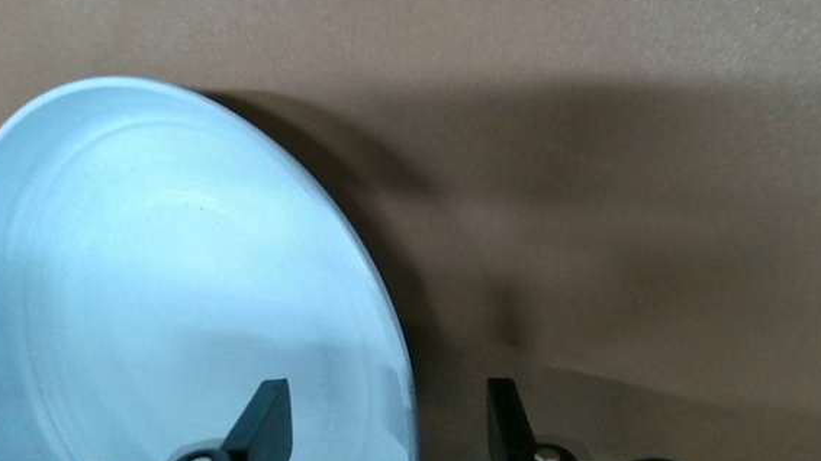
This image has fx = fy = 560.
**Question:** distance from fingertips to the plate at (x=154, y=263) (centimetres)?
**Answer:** About 10.5 centimetres.

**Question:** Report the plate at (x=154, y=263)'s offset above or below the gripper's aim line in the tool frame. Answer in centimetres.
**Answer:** Up 3.2 centimetres.

